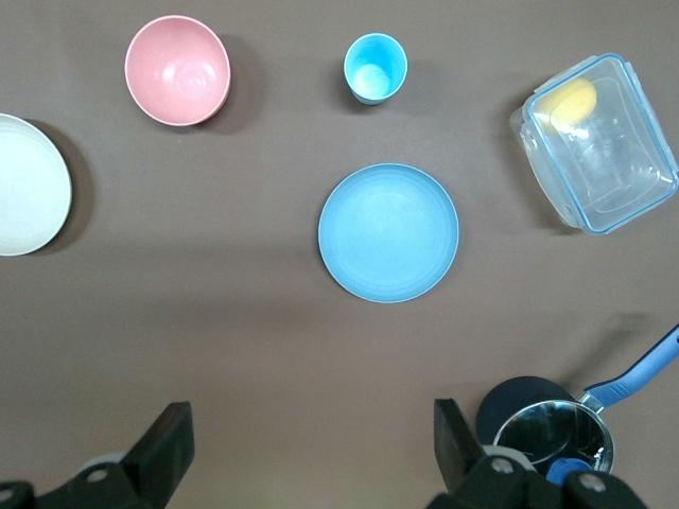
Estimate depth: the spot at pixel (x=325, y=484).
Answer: ~0.664 m.
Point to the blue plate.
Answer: (x=388, y=232)
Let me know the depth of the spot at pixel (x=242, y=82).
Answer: ~0.571 m.
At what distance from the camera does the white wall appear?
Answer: White wall not visible.
